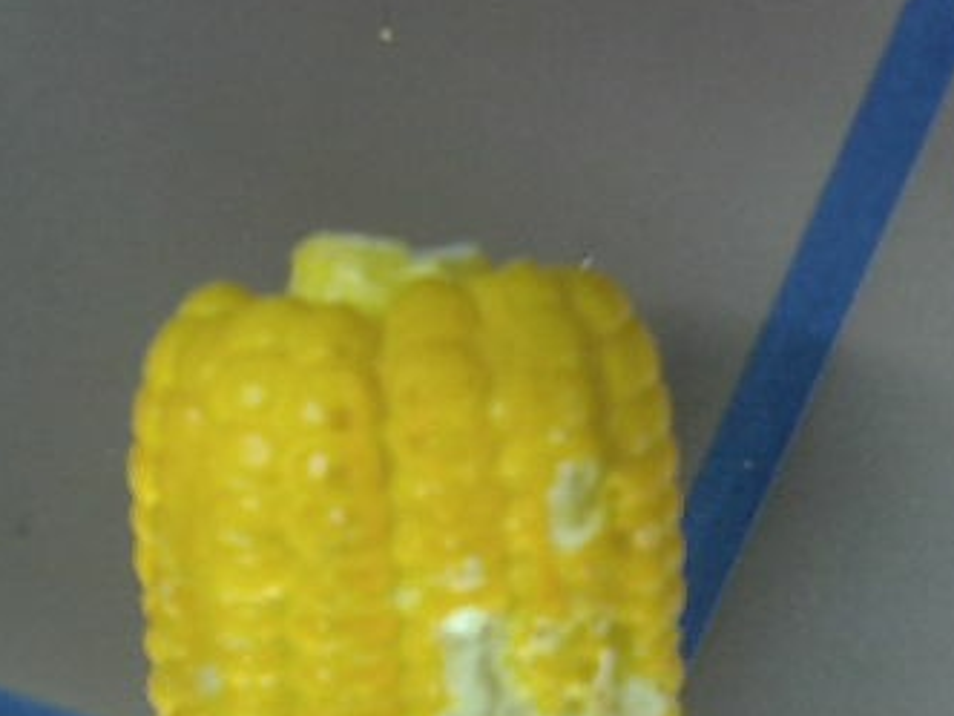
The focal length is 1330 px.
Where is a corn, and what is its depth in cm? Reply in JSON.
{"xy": [406, 464], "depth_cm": 11.0}
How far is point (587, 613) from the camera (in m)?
0.113
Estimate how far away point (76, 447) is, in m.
0.184
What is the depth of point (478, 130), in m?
0.176
